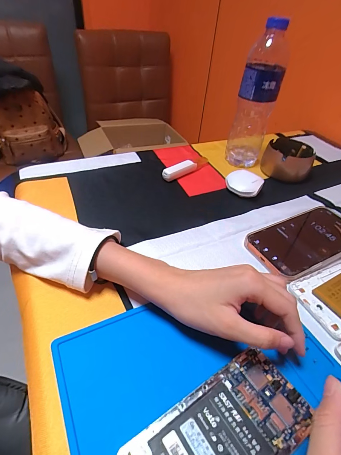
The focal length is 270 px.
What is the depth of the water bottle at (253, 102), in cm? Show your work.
Endpoints: (278, 17), (241, 168)
True span ≈ 26.2 cm
Apparent span = √((278 − 241)² + (168 − 17)²) = 155 px
Depth = focal length × true span / apparent span = 270 × 26.2 / 155 = 45.6 cm
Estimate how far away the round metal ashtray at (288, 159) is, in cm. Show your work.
Endpoints: (263, 152), (311, 168)
True span ≈ 9.2 cm
Apparent span = √((311 − 263)² + (168 − 152)²) = 51 px
Depth = focal length × true span / apparent span = 270 × 9.2 / 51 = 48.7 cm
